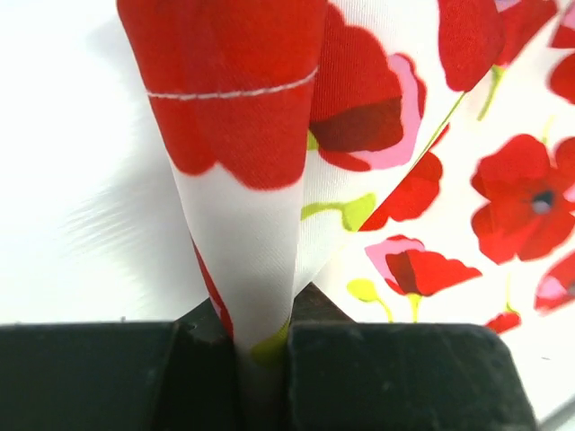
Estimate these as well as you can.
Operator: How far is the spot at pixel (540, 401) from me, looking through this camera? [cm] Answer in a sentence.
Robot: In camera coordinates, the spot at pixel (540, 401) has a depth of 27.0 cm.
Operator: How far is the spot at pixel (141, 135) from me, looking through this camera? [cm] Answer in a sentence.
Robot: In camera coordinates, the spot at pixel (141, 135) has a depth of 12.1 cm.
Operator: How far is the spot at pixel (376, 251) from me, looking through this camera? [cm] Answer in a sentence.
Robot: In camera coordinates, the spot at pixel (376, 251) has a depth of 14.3 cm.
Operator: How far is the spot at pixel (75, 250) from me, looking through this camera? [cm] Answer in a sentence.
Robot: In camera coordinates, the spot at pixel (75, 250) has a depth of 12.6 cm.
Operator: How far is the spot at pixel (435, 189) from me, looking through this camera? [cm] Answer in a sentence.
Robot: In camera coordinates, the spot at pixel (435, 189) has a depth of 14.5 cm.
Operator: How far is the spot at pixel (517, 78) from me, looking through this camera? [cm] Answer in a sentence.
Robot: In camera coordinates, the spot at pixel (517, 78) has a depth of 13.0 cm.
